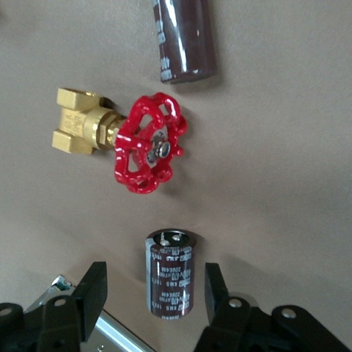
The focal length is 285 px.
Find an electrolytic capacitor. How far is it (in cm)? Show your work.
Position in the image: (170, 273)
Endpoints: (170, 229), (170, 319)
Size in the image = 319 - 229 = 90 px
Real size ≈ 5.2 cm
Depth = focal length · real size / size in the image = 285 · 5.2 / 90 = 16.5 cm
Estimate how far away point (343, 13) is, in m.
0.136
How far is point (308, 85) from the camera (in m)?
0.147
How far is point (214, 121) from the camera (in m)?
0.162
